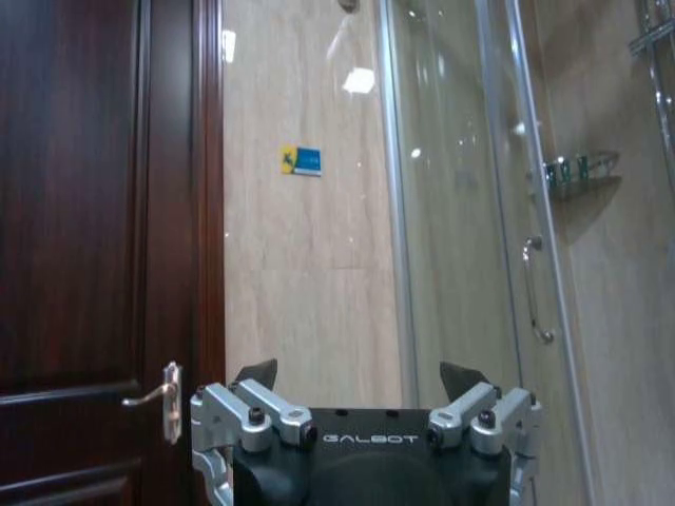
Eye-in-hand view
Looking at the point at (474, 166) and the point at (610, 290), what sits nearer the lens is the point at (474, 166).
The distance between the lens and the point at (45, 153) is 84.0 centimetres.
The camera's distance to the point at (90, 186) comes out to 86.4 centimetres.
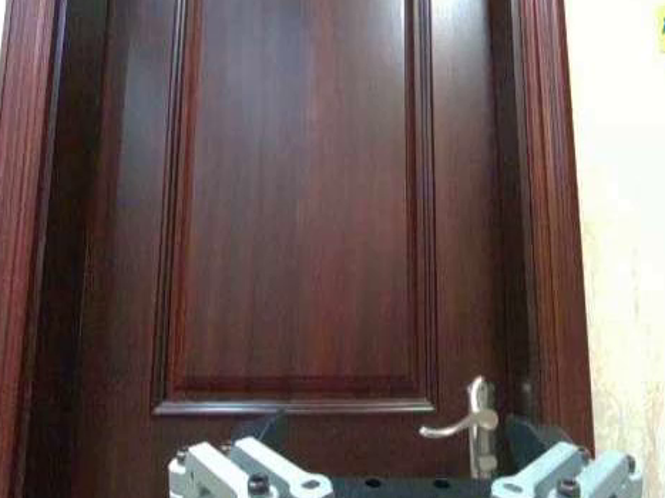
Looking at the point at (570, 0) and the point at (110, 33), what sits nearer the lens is the point at (570, 0).
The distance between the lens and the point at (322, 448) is 70.6 centimetres.
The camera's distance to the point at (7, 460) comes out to 62.8 centimetres.
